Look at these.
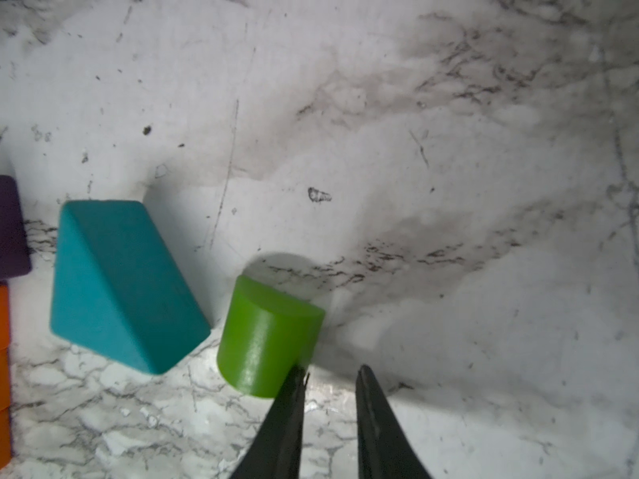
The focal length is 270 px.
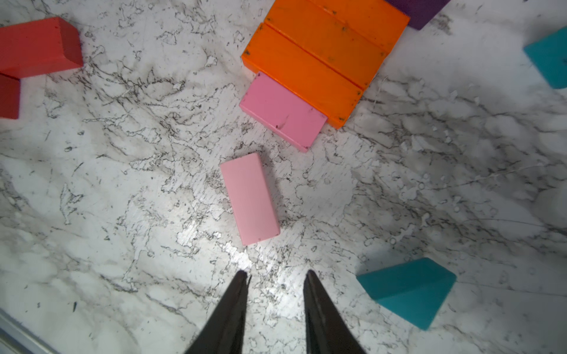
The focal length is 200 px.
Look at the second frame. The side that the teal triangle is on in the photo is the right.
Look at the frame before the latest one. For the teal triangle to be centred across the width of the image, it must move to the right.
